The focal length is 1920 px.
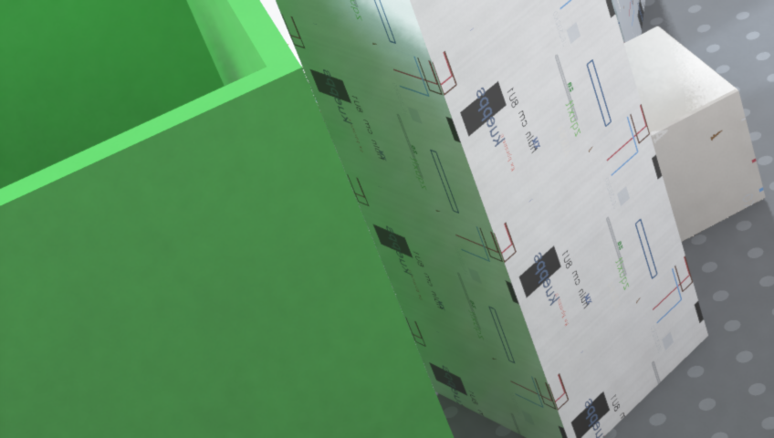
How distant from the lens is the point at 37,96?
0.767m

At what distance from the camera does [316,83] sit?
61.0cm

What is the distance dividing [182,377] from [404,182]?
13.8 cm

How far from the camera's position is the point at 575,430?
637mm

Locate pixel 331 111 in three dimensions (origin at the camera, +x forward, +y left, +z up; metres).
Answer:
(0.615, 0.018, 0.034)

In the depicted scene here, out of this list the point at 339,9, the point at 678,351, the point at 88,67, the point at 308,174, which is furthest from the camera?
the point at 88,67

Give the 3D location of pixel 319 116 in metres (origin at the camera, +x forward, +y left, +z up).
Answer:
(0.469, 0.016, 0.025)

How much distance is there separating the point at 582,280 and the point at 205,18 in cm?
16.5

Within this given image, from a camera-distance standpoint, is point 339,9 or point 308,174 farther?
point 339,9

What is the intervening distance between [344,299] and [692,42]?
36.3 cm

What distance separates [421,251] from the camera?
24.79 inches

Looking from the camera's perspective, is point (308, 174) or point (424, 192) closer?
point (308, 174)

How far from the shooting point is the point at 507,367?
63.6 centimetres

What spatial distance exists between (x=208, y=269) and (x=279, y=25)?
1.466ft

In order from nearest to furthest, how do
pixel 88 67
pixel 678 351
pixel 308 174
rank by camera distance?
pixel 308 174 → pixel 678 351 → pixel 88 67

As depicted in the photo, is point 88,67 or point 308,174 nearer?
point 308,174

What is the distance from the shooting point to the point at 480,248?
0.597 m

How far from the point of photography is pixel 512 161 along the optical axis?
0.581m

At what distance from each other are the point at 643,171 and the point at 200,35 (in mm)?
228

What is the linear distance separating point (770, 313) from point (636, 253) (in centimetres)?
6.8

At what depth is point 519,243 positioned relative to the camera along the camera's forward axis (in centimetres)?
59.3

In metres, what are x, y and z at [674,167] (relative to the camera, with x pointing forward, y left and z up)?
(0.698, -0.105, 0.019)

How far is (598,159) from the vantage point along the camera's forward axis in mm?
607
